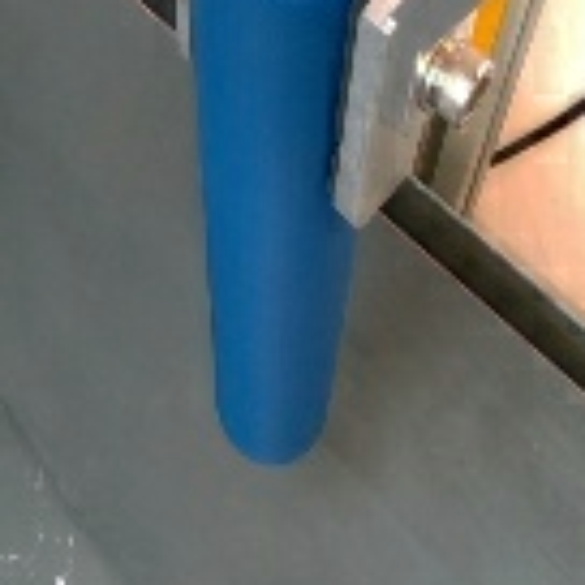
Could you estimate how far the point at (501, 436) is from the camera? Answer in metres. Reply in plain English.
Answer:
Its depth is about 0.283m.
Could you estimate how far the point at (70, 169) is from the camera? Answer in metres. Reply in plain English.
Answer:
Its depth is about 0.376m.
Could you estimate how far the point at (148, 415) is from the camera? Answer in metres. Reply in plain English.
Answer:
Its depth is about 0.357m.
